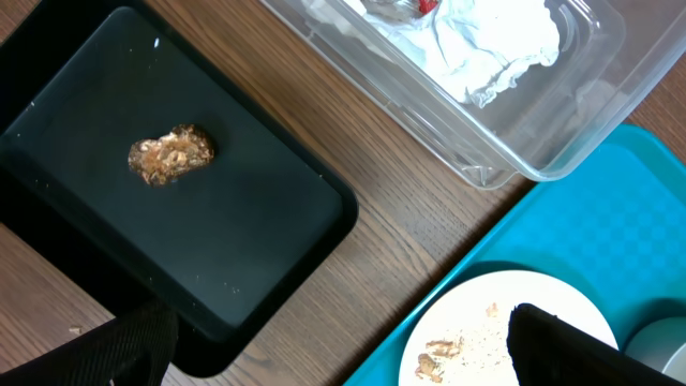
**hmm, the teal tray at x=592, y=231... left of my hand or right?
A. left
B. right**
B.

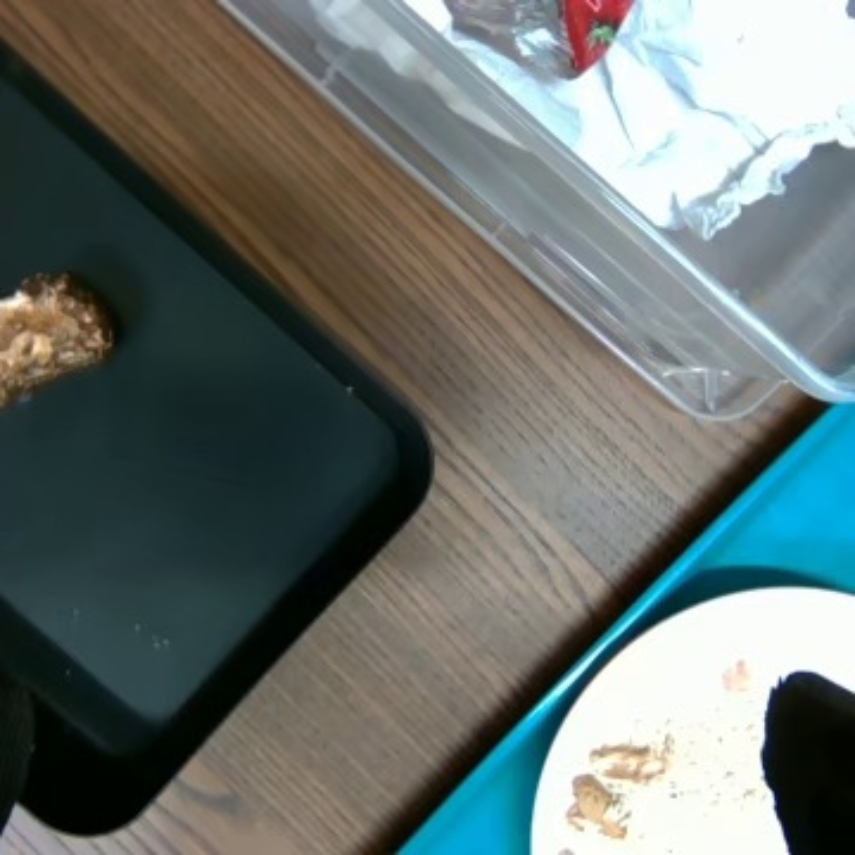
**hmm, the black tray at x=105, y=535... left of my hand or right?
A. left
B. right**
A.

